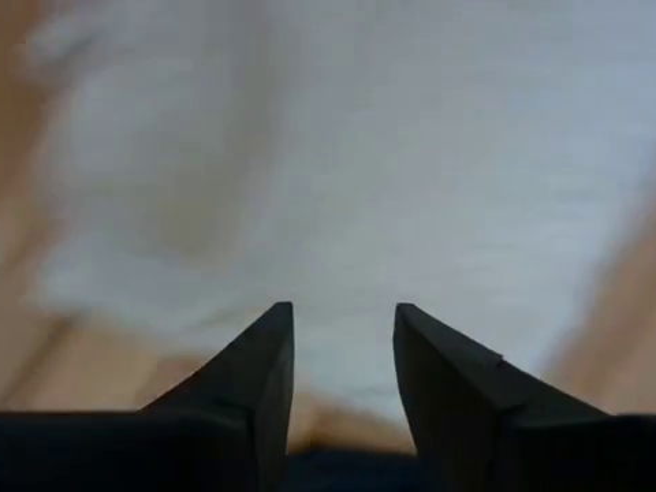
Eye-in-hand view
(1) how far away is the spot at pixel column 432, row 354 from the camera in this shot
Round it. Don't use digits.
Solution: Eight centimetres
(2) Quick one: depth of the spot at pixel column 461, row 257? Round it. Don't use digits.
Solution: Twenty-five centimetres
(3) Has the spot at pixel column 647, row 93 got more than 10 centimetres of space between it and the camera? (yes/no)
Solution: Yes
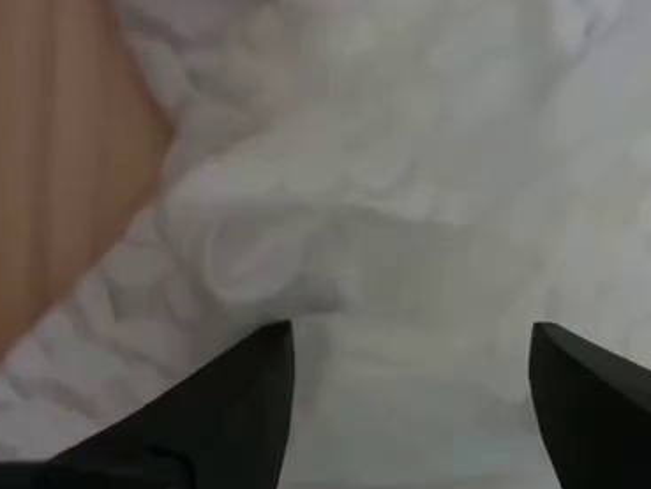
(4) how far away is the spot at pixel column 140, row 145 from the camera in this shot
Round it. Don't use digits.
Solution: Sixteen centimetres
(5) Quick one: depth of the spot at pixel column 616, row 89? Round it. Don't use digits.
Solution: Fifteen centimetres
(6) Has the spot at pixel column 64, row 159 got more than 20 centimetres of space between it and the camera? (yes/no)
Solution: No
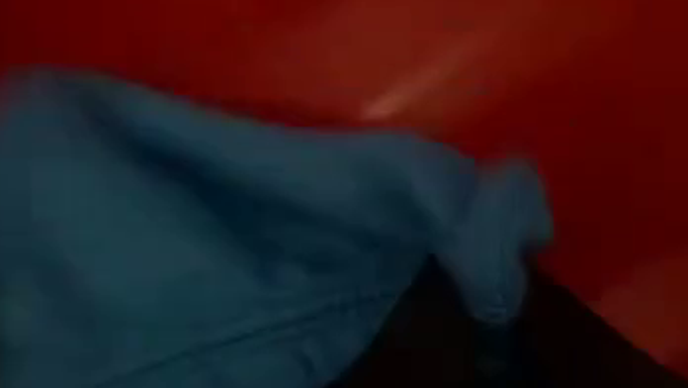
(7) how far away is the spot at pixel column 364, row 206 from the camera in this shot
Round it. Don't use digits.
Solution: Fourteen centimetres
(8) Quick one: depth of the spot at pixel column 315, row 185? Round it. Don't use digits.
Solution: Fourteen centimetres
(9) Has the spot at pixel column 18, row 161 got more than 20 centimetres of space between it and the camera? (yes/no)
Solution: No
